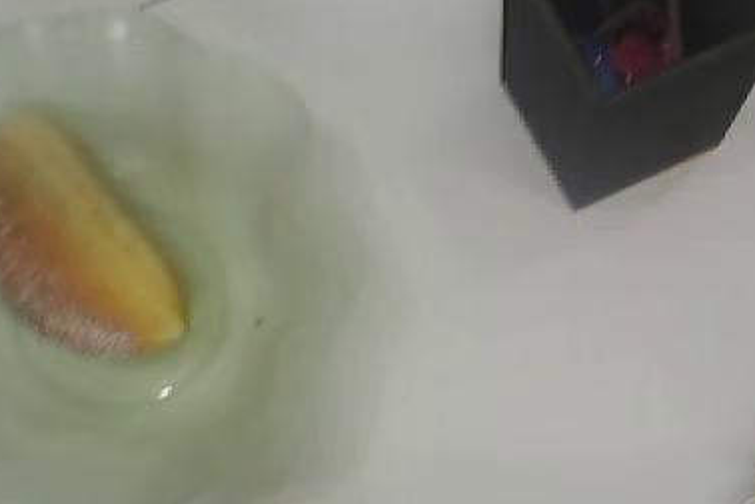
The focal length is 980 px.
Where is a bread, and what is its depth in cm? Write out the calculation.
Location: (44, 231)
Edges: (2, 298), (119, 205)
Size in pixels = sqrt((119 - 2)^2 + (298 - 205)^2) = 149 px
Physical size: about 5.5 cm
Distance = focal length * physical size / size in pixels = 980 * 5.5 / 149 = 36.2 cm
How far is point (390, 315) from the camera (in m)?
0.413
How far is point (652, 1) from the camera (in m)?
0.393
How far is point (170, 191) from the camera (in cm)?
42.1
